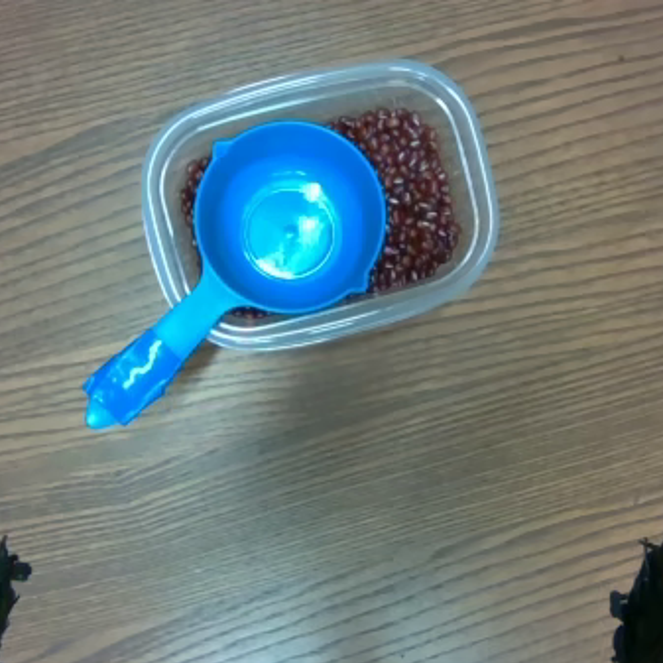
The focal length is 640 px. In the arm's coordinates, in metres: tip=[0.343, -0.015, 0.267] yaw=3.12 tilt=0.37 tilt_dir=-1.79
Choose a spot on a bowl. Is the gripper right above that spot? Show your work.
Bowl: at (323, 95)
Going straight down, the gripper lands at: (290, 380)
Gap right in the picture ≈ 0.013 m
Gap up in the picture ≈ 0.141 m
Picture right, in the arm's axes = (cos(yaw), sin(yaw)) = (cos(3.12), sin(3.12)) = (-1.000, 0.022)
Picture up, in the arm's axes = (-sin(yaw), cos(yaw)) = (-0.022, -1.000)
Move = gap right × picture right + gap up × picture up = 0.013 × (-1.000, 0.022) + 0.141 × (-0.022, -1.000) = (-0.016, -0.141) m
Goal = tip + move = (0.343, -0.015) + (-0.016, -0.141) = (0.327, -0.156) m
Length of the move = √((-0.016)² + (-0.141)²) = 0.142 m
Lined up (within 0.02 m)? 0.142 ≥ 0.02, so no
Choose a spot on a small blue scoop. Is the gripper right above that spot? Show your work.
Small blue scoop: at (288, 203)
Going straight down, the gripper lands at: (290, 380)
Gap right in the picture ≈ -0.003 m
Gap up in the picture ≈ 0.093 m
Picture right, in the arm's axes = (cos(yaw), sin(yaw)) = (cos(3.12), sin(3.12)) = (-1.000, 0.022)
Picture up, in the arm's axes = (-sin(yaw), cos(yaw)) = (-0.022, -1.000)
Move = gap right × picture right + gap up × picture up = -0.003 × (-1.000, 0.022) + 0.093 × (-0.022, -1.000) = (0.001, -0.093) m
Goal = tip + move = (0.343, -0.015) + (0.001, -0.093) = (0.344, -0.108) m
Length of the move = √(0.001² + (-0.093)²) = 0.093 m
Lined up (within 0.02 m)? 0.093 ≥ 0.02, so no
